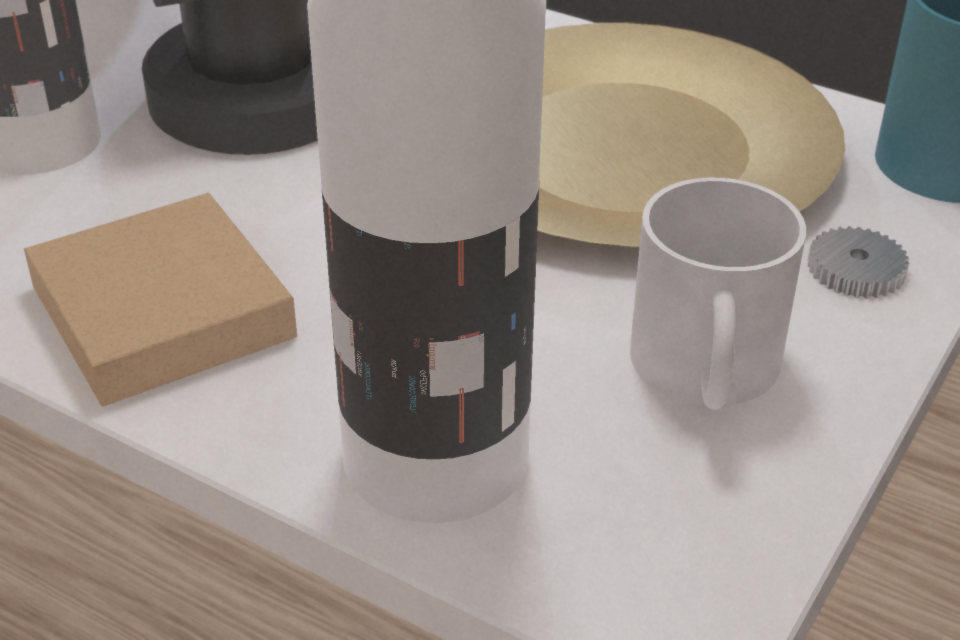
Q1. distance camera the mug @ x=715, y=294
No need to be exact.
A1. About 0.64 m

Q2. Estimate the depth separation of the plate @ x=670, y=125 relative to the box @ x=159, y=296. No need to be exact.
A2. About 0.18 m

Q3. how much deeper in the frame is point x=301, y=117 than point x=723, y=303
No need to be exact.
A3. About 0.22 m

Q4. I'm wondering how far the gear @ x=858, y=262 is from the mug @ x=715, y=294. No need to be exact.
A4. About 0.16 m

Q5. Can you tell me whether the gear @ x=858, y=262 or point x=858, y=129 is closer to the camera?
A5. The gear @ x=858, y=262

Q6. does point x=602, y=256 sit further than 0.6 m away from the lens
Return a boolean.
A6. True

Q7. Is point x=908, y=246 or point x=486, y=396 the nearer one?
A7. Point x=486, y=396

